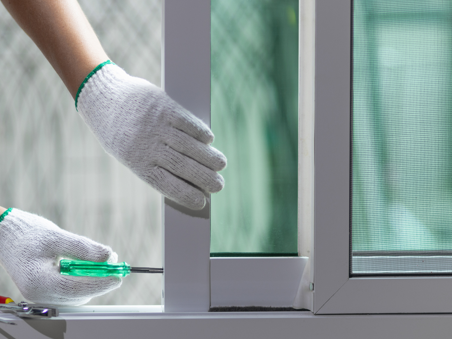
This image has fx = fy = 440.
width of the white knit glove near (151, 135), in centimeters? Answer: 9.0 centimeters
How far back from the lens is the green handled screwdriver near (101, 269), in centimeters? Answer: 51.5 centimeters
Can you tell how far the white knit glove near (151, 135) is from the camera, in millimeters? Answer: 491 millimeters
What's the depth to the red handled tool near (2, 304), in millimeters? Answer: 497 millimeters
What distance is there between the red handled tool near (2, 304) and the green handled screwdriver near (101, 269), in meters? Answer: 0.116 meters
